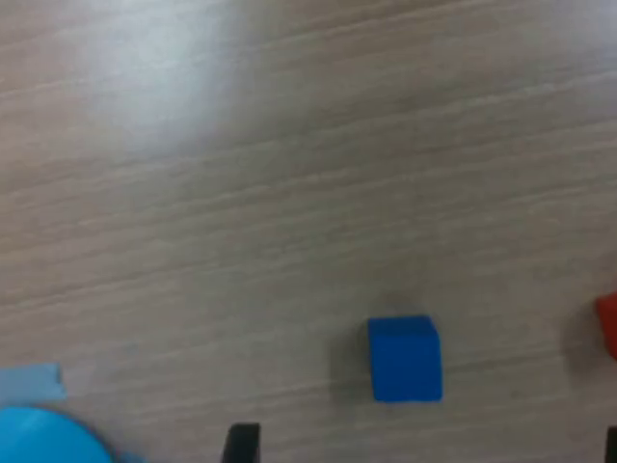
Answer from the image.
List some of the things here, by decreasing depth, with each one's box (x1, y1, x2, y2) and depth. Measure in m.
- light blue tape: [0, 364, 67, 405]; 0.251 m
- blue round object: [0, 407, 113, 463]; 0.250 m
- red cube: [596, 293, 617, 360]; 0.232 m
- blue cube: [368, 315, 443, 402]; 0.217 m

